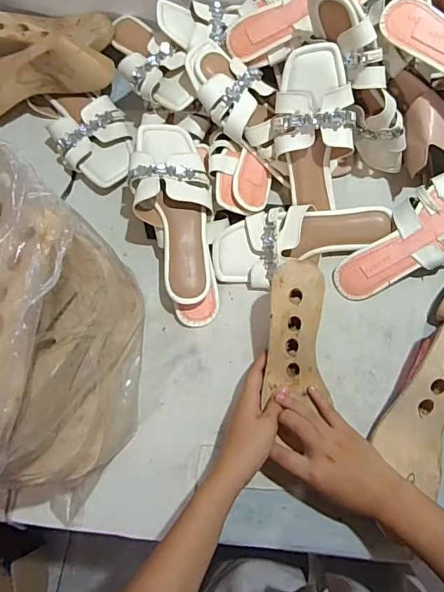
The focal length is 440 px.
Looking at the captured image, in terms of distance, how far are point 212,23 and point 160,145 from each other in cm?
19.7

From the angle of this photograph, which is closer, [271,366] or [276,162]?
[271,366]

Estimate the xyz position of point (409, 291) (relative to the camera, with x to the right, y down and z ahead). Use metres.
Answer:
(0.251, -0.007, 0.560)

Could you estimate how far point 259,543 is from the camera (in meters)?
0.524

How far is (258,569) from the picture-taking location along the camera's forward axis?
2.033 ft

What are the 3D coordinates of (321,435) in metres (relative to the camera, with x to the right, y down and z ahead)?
(0.107, 0.143, 0.477)

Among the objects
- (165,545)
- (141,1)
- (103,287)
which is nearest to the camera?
(165,545)

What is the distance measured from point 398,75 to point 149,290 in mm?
434

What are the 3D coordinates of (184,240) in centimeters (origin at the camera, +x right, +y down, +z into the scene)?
(-4.6, -7.5, 57.6)

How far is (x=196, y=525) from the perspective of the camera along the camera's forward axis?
435mm

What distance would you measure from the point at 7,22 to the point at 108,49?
5.97 inches

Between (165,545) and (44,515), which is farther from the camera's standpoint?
(44,515)

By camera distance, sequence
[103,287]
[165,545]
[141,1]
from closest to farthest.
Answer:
[165,545], [103,287], [141,1]

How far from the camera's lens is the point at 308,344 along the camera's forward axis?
0.503 m

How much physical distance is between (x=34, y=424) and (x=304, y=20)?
0.526 meters

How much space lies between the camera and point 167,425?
56.5 centimetres

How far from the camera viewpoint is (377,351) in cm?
55.1

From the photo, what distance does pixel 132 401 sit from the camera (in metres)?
0.581

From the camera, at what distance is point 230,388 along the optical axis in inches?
22.38

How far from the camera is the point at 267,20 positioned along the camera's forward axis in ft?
1.756

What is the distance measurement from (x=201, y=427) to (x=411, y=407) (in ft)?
0.812

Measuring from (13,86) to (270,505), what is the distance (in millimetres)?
653
